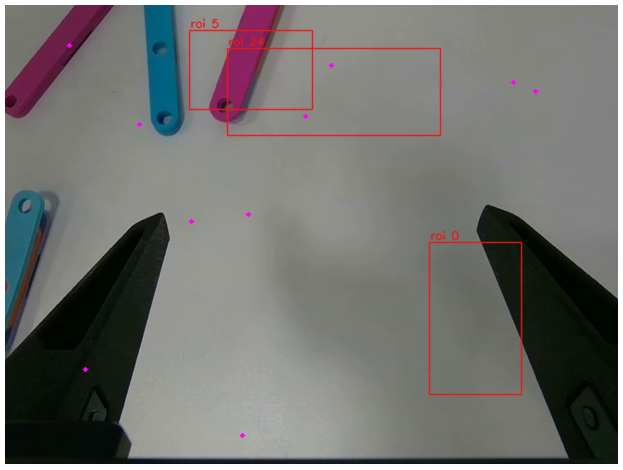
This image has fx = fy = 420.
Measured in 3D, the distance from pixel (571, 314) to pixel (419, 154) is 17.4 cm.
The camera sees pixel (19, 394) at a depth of 6.9 cm.
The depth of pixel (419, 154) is 24.5 cm.
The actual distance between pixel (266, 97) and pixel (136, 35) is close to 10.5 cm.
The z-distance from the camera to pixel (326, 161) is 24.8 cm.
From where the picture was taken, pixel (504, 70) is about 25.3 cm away.
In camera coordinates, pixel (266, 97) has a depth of 26.0 cm.
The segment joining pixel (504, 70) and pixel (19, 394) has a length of 27.7 cm.
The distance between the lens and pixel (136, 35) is 27.7 cm.
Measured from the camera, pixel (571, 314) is 8.3 cm away.
